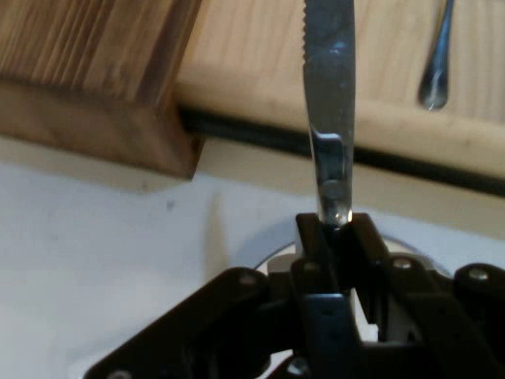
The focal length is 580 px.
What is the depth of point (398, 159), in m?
0.383
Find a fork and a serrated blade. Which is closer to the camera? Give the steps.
Fork: pixel (436, 69), depth ≈ 44.8 cm
Serrated blade: pixel (329, 10), depth ≈ 15.8 cm
Comparison: 15.8 < 44.8
Closer to the camera: serrated blade
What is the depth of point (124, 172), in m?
0.476
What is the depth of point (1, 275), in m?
0.455
